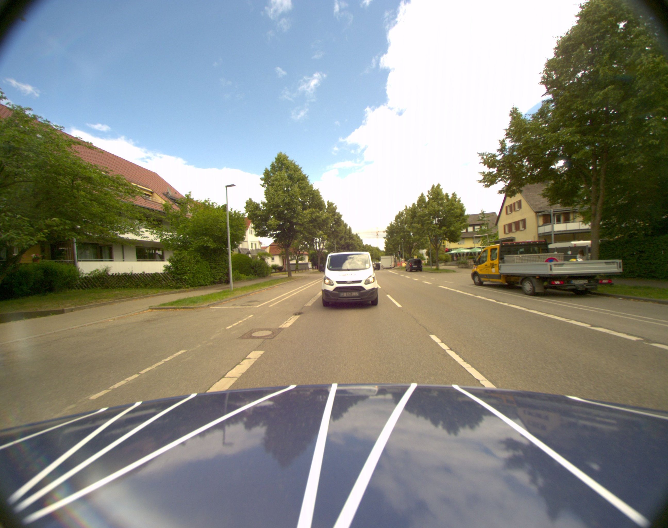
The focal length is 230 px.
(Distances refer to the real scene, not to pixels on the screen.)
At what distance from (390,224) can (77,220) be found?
144 feet

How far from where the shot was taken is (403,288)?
1430 cm

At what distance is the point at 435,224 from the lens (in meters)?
29.3

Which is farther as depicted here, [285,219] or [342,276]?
[285,219]

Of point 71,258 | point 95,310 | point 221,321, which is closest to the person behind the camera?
point 221,321

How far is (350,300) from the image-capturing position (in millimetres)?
8227

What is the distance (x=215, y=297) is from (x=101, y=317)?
14.3 ft

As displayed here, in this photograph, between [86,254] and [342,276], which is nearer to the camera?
[342,276]

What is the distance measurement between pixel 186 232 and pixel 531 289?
717 inches

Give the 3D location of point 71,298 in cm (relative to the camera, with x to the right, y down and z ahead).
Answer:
(-1201, 147, 1067)

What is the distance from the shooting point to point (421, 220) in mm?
27338

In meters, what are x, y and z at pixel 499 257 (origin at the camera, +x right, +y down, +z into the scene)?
(7.64, -0.45, 10.93)

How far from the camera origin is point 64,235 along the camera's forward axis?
7659mm

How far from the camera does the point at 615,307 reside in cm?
739

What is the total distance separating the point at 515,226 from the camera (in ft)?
107

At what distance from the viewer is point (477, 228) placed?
162 ft

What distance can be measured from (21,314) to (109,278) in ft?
23.0

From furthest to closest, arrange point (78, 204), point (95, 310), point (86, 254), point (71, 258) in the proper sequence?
point (86, 254), point (71, 258), point (95, 310), point (78, 204)

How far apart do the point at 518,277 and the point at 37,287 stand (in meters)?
25.4

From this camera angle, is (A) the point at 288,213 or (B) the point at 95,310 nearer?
(B) the point at 95,310

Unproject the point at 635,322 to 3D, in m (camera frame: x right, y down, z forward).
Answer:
(7.38, 1.37, 5.76)

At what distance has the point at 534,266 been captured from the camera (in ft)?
31.9

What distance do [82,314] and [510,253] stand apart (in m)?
17.3
